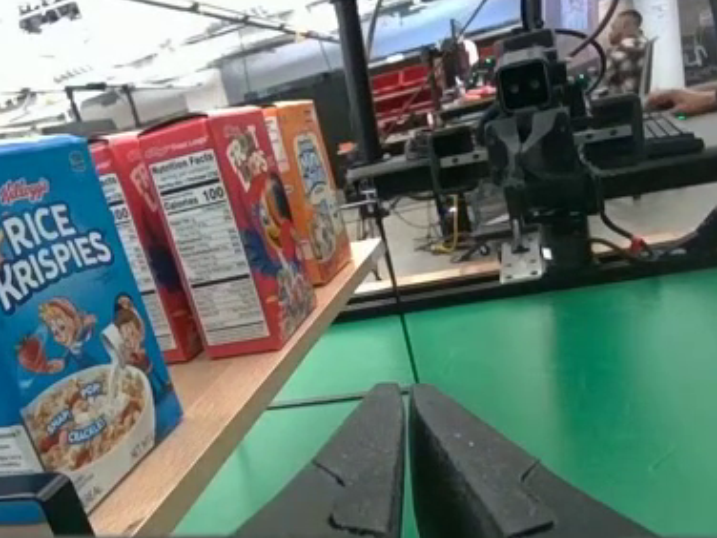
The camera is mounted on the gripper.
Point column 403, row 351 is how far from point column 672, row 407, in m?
Roughly 0.286 m.

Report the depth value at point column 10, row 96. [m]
4.794 m, roughly.

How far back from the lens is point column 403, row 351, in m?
Roughly 0.671 m.

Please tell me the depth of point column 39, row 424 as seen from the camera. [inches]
The camera is 7.4 in from point column 39, row 424.

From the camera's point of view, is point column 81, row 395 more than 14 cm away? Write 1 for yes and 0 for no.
1

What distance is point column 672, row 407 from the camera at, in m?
About 0.451 m from the camera.

